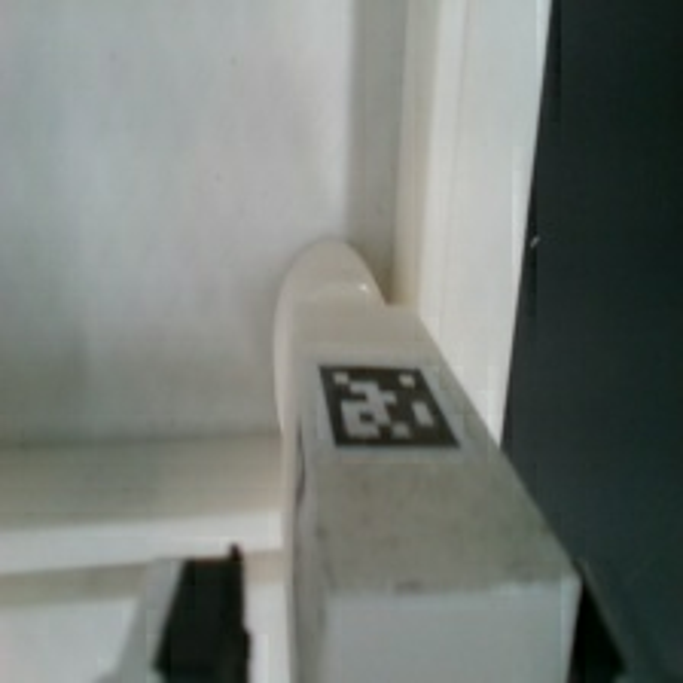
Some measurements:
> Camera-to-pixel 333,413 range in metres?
About 0.078 m
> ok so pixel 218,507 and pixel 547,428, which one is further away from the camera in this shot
Pixel 547,428
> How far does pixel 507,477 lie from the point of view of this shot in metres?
About 0.069 m
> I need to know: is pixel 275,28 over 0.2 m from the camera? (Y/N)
N
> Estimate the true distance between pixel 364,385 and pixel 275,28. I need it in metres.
About 0.069 m
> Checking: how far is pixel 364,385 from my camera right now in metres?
About 0.086 m
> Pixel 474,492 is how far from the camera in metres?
About 0.066 m
